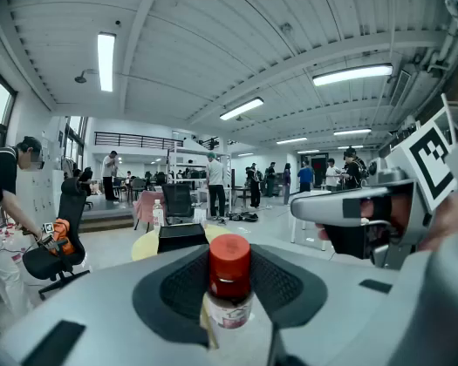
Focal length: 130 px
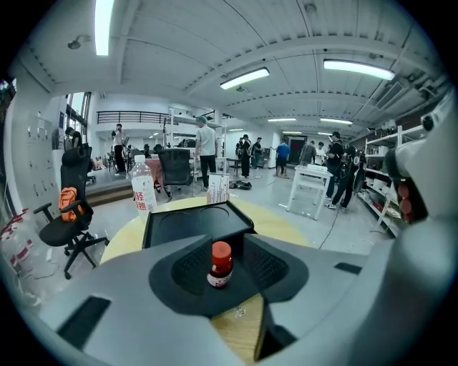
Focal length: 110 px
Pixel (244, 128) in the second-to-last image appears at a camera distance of 15ft.
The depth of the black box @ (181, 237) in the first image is 2ft.
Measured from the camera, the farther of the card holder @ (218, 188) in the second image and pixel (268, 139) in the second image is pixel (268, 139) in the second image.
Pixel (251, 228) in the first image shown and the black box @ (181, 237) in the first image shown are 7ft apart.
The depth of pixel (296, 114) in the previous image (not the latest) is 11ft.
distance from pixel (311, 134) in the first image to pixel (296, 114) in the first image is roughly 6ft
